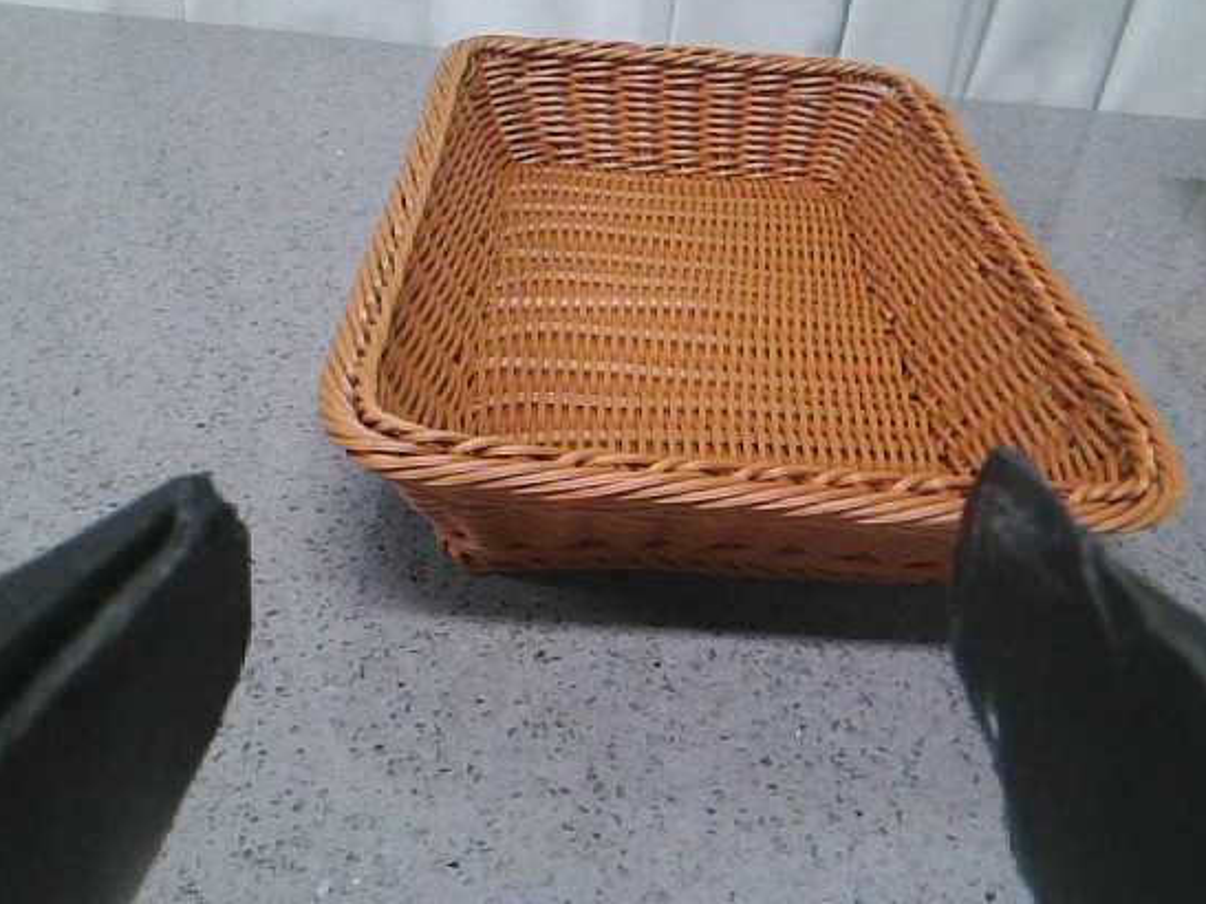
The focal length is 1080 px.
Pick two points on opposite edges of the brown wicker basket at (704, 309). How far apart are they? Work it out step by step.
Physical span: about 24.4 cm
Opposite edges: (349, 300), (1087, 320)
Span in pixels = sqrt((1087 - 349)^2 + (320 - 300)^2) = 738 px
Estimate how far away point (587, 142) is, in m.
0.56
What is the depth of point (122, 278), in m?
0.45
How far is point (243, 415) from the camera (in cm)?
38.3
